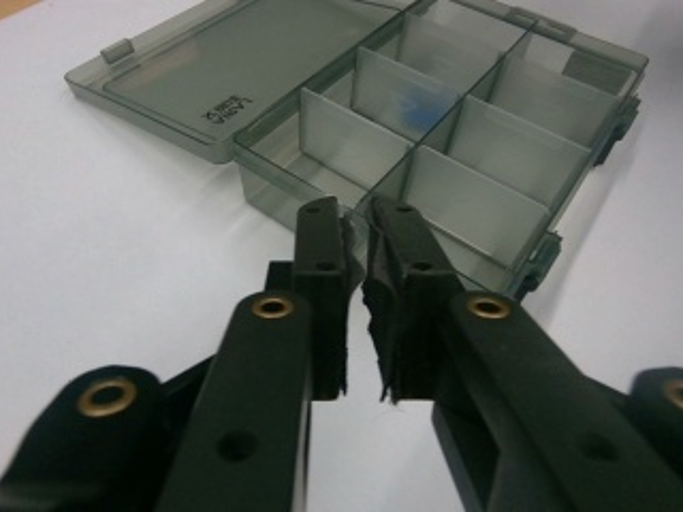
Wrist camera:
What is the Euclidean distance between the spot at pixel <167, 195> and the box seen at <466, 182>?
Answer: Looks like 5.7 inches.
Which is the more faraway one, the spot at pixel <167, 195> or the box seen at <466, 182>?
Answer: The spot at pixel <167, 195> is further away.
What distance separates the spot at pixel <402, 90> from the spot at pixel <141, 67>?
Answer: Straight line: 6.6 inches.
Find the depth of the spot at pixel <402, 90>.
Answer: It's about 9.8 inches away.
The spot at pixel <494, 323> closer than 4 inches to the lens? Write 1 for yes and 0 for no.
Answer: 1
How far is the spot at pixel <214, 73> from where the picture was taken?
Answer: Approximately 11.5 inches.
